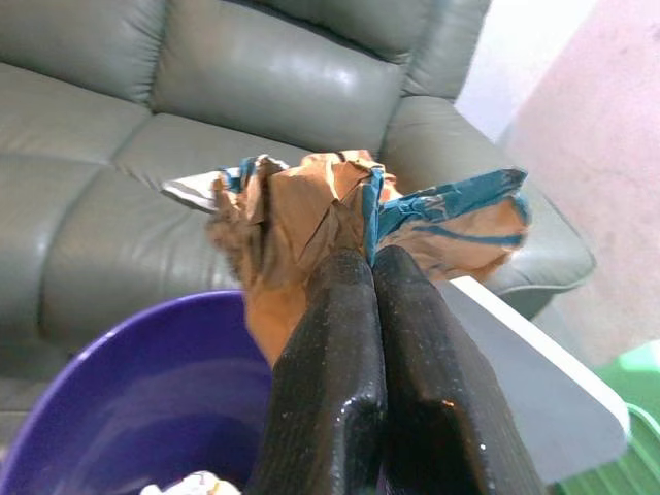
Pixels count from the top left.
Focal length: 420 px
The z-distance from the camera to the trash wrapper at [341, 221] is 0.109 meters.
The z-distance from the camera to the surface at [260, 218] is 0.138 meters.
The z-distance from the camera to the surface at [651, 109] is 0.951 meters.
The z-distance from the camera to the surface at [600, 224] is 1.009 meters.
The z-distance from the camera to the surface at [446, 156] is 0.823 meters.
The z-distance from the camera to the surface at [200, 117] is 0.883 meters.
